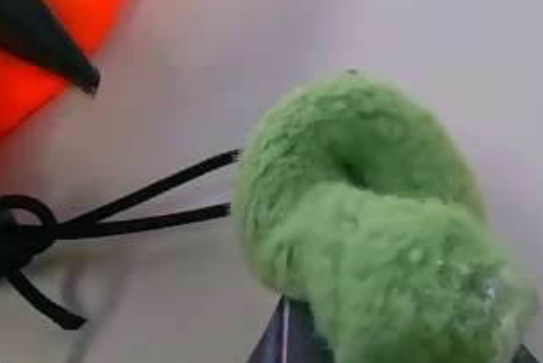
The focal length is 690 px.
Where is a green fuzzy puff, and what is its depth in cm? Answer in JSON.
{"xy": [358, 204], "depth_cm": 7.7}
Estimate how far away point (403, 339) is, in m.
0.06
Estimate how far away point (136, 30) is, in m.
0.17
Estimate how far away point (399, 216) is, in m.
0.07
